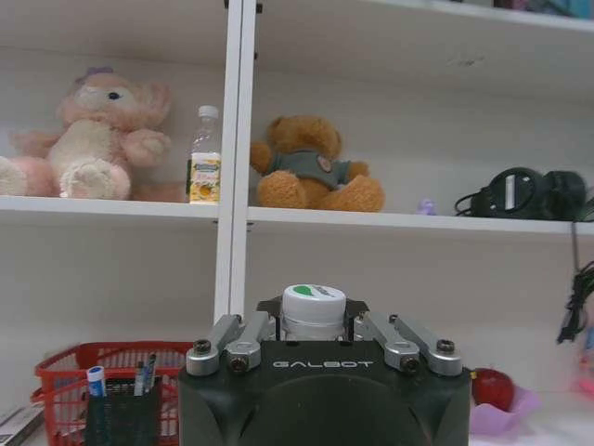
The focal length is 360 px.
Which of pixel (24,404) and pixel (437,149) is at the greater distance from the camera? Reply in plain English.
Of the pair pixel (24,404) and pixel (437,149), the one farther out is pixel (437,149).
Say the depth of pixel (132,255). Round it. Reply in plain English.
The depth of pixel (132,255) is 27 inches.
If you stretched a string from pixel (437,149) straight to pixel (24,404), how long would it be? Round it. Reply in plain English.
The estimated distance from pixel (24,404) to pixel (437,149) is 37 inches.
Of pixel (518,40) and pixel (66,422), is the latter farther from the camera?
No
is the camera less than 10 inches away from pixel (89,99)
No
